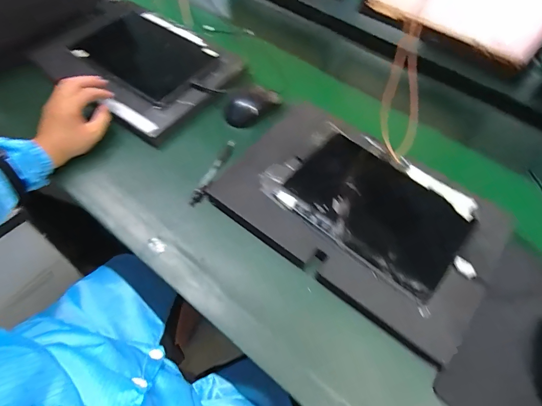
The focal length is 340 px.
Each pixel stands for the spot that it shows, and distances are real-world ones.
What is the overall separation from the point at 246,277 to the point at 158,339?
224 mm

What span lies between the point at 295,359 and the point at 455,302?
21.4 centimetres

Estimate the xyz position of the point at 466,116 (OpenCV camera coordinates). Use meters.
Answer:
(0.467, -0.209, 0.826)

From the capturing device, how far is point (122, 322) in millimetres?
562

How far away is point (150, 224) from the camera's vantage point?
1.629 feet

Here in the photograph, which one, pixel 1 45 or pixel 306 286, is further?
pixel 1 45

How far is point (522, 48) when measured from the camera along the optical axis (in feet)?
2.139

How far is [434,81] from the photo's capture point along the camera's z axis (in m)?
0.818

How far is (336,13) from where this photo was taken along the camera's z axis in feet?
2.687

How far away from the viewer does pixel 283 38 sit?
0.922m

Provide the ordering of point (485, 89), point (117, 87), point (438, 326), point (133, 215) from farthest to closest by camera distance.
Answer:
point (485, 89) → point (117, 87) → point (133, 215) → point (438, 326)

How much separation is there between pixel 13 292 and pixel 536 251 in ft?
3.360

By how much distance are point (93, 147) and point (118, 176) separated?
0.076m

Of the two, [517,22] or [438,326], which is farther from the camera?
[517,22]

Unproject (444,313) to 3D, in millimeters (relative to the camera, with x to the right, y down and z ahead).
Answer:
(214, 137, 425)

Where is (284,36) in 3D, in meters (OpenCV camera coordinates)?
(0.036, -0.450, 0.919)

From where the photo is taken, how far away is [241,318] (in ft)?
1.475

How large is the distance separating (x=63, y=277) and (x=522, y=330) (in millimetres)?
933

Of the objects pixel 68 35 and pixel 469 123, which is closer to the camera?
pixel 68 35

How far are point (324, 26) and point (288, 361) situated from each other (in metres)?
0.773

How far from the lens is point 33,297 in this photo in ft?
2.625

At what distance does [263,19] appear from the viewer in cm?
90.5

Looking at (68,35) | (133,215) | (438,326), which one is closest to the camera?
(438,326)
